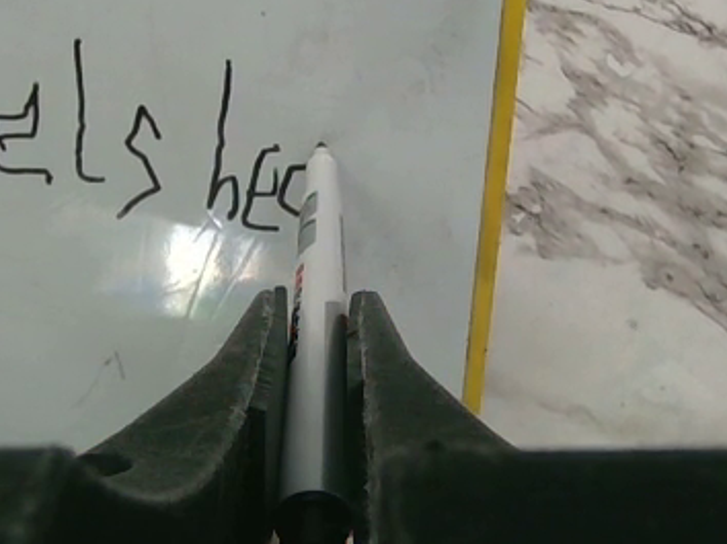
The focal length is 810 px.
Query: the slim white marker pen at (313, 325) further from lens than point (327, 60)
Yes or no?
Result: no
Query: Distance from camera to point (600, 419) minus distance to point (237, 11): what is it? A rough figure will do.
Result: 11 cm
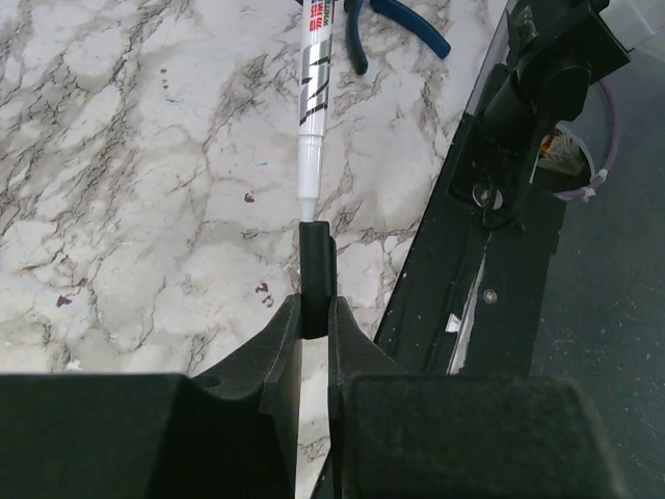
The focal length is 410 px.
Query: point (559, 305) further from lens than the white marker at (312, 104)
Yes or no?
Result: yes
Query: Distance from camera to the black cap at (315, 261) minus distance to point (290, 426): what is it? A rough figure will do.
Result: 6 cm
